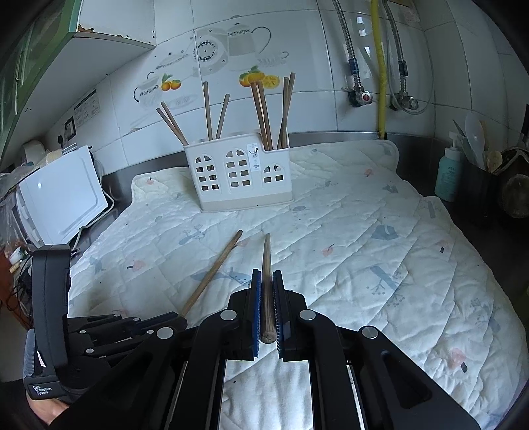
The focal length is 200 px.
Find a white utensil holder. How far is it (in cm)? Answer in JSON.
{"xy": [234, 173], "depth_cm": 36.3}
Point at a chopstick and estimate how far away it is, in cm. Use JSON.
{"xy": [171, 118], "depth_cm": 31.8}
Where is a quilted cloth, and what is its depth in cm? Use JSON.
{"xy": [372, 251], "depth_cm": 23.9}
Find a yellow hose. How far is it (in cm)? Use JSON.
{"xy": [383, 124], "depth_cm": 41.6}
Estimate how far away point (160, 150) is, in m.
0.535
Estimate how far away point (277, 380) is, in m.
0.129
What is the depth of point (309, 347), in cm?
6.4
